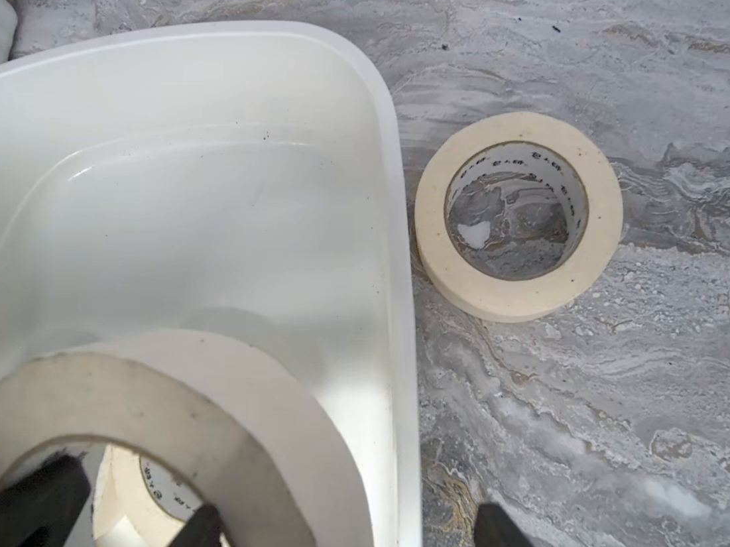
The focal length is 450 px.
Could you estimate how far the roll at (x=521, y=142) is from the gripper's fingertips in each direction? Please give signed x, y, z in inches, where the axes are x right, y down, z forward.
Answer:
(4.1, -5.1, 7.2)
